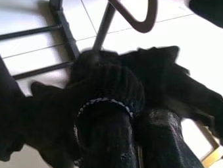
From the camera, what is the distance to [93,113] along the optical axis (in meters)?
0.087

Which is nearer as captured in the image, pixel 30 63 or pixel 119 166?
pixel 119 166

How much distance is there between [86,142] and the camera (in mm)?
82

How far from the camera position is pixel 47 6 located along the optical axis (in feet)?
3.285

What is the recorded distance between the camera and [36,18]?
971 mm

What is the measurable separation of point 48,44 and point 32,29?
0.077 metres

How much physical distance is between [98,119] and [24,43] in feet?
2.950

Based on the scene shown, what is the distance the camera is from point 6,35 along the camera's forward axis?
3.001 ft

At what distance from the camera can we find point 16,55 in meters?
0.899

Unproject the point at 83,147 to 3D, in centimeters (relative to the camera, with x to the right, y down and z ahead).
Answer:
(-0.9, 2.0, 8.4)

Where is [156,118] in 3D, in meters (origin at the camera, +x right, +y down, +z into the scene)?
(0.013, 0.010, 0.079)

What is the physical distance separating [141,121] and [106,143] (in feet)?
0.057

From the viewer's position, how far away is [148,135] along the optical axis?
73 millimetres

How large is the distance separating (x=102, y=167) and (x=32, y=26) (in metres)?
0.963

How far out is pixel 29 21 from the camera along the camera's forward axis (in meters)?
0.960

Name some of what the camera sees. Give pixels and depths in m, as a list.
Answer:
- dark cloth (105,84): 0.098 m
